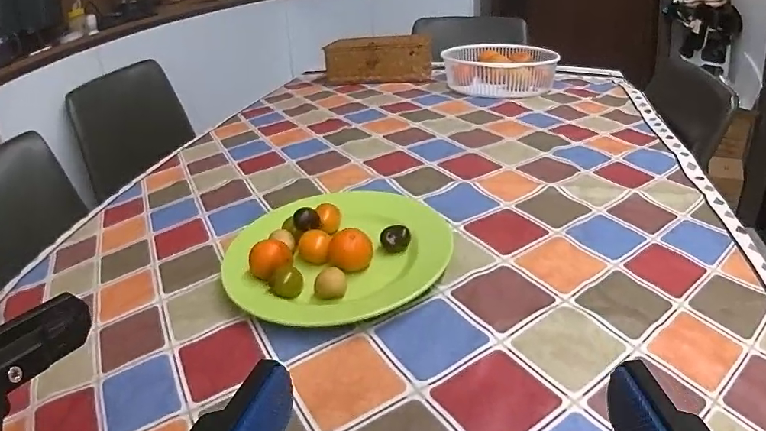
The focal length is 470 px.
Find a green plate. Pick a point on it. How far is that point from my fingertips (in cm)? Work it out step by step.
Where the fingertips would meet: at (454, 362), depth ≈ 12.9 cm
Green plate: at (394, 280), depth ≈ 41.0 cm
Ahead = object depth - fingertip depth = 41.0 - 12.9 = 28.1 cm
Right of the fingertips ≈ -5.0 cm
Down from the fingertips ≈ 0.5 cm
Distance = √(ahead² + right² + down²) = √(28.1² + (-5.0)² + 0.5²) = 28.5 cm
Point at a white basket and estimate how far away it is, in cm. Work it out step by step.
Pixel: (470, 76)
Edge pixels: (445, 71), (554, 71)
Apparent span = 554 - 445 = 109 px
Physical span ≈ 22.9 cm
Depth = focal length × physical span / apparent span = 470 × 22.9 / 109 = 98.7 cm
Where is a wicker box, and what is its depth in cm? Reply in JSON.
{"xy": [356, 59], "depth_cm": 106.0}
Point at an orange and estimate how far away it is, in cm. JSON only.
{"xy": [351, 248], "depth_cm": 41.2}
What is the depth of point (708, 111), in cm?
66.9
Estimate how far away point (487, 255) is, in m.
0.452
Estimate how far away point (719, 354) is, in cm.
32.3
